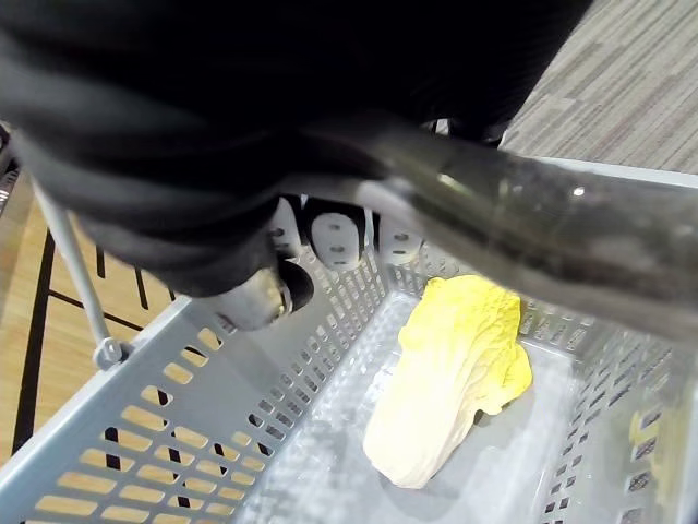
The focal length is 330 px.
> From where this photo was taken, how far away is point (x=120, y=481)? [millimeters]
177 mm
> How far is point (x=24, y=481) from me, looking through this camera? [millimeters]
137 mm
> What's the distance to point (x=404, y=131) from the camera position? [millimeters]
61 mm
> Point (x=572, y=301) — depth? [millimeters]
57 mm
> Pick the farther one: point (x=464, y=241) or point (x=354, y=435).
Point (x=354, y=435)
